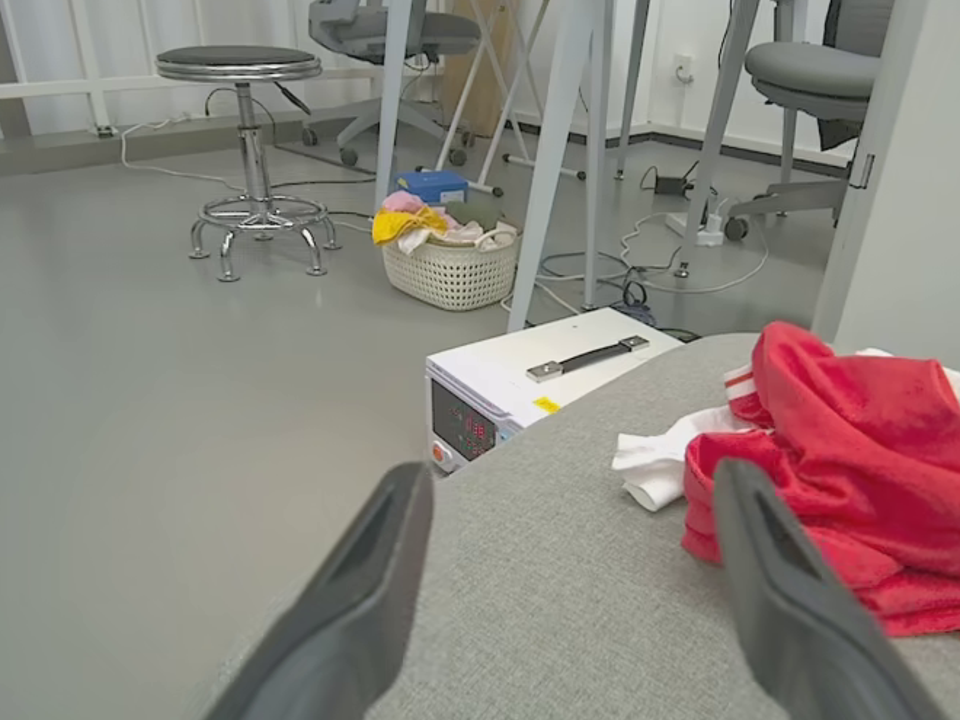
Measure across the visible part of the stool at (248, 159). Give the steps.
Real span ≈ 40.0 cm
Endpoints: (236, 45), (256, 236)
Apparent span = sqrt((256 - 236)^2 + (236 - 45)^2) = 192 px
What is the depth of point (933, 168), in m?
0.68
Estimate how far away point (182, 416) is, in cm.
116.9
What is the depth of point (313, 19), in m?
2.40
